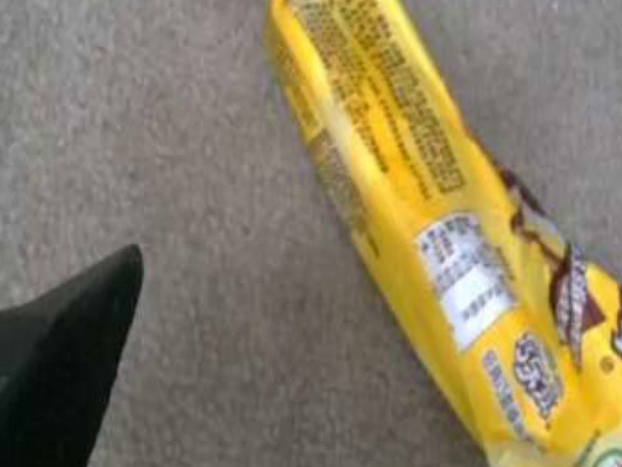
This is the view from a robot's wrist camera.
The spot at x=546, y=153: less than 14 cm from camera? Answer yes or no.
No
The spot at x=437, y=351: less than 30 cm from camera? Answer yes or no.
Yes
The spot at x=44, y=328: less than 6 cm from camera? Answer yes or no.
No
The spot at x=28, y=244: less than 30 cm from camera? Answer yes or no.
Yes
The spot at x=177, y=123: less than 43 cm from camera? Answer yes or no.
Yes
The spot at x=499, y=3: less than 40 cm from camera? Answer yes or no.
Yes
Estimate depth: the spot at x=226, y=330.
About 18.1 cm from the camera.
